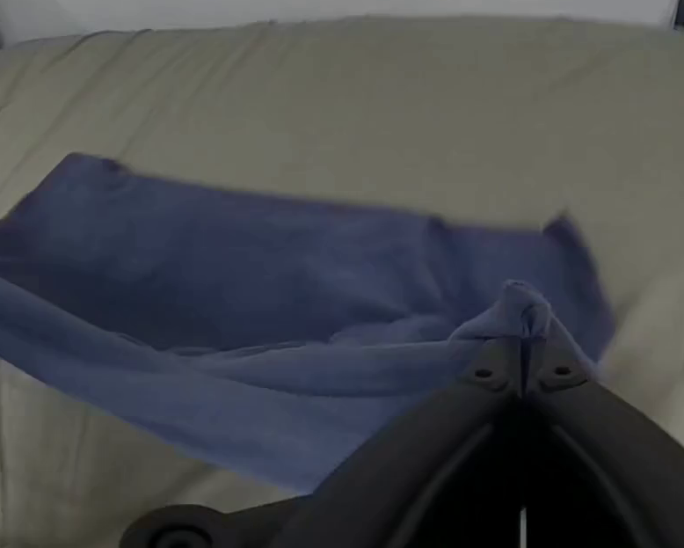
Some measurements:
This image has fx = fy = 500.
point (330,316) camera depth: 15.2 inches
point (651,383) camera depth: 11.6 inches
lens-to-point (223,276) distance: 17.3 inches
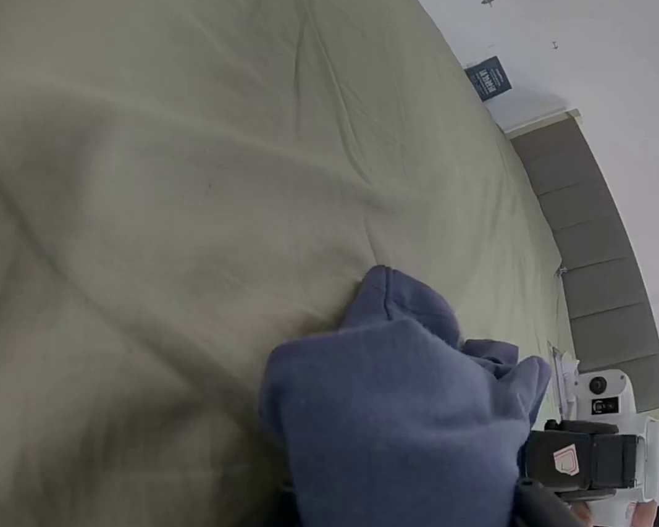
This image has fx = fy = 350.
point (304,40) camera depth: 7.4 inches
point (181,434) camera depth: 3.2 inches
lens-to-point (416,51) distance: 17.1 inches
